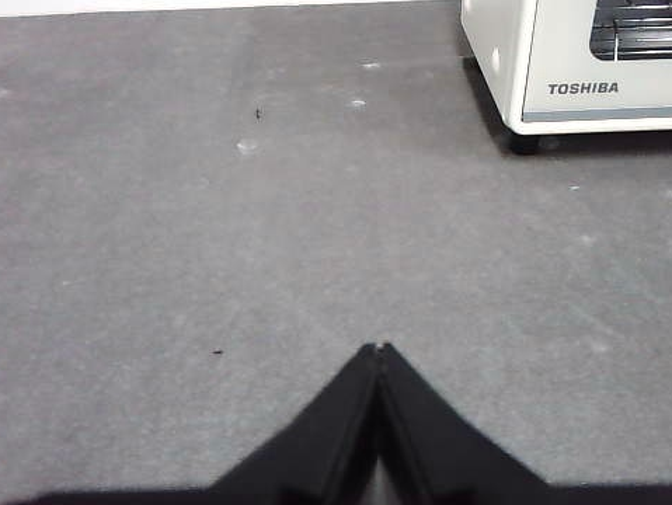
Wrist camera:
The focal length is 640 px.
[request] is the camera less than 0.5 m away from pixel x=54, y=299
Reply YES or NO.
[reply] YES
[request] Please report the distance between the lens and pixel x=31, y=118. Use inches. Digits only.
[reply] 18.7
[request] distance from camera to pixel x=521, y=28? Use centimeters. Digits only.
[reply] 34.2
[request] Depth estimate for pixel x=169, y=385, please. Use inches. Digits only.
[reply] 10.6
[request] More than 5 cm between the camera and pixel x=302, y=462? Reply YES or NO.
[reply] YES
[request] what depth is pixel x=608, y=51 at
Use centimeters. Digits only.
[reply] 35.0
